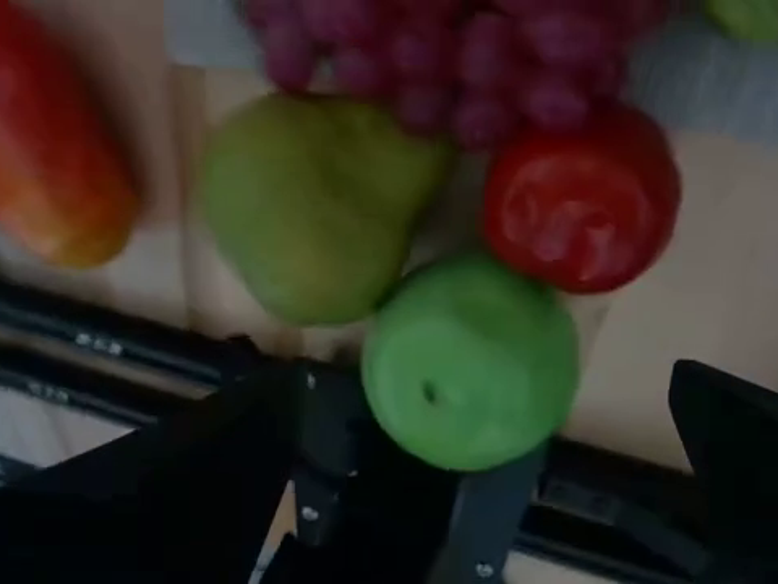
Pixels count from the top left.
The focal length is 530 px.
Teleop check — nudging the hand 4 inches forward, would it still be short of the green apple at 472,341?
no
